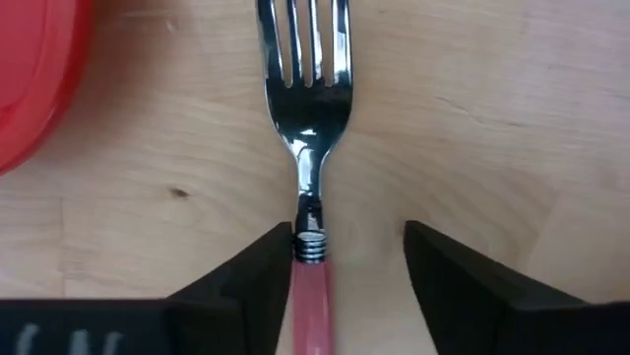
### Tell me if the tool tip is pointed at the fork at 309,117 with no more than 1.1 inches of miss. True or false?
False.

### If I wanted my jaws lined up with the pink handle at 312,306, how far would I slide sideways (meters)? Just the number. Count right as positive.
-0.012

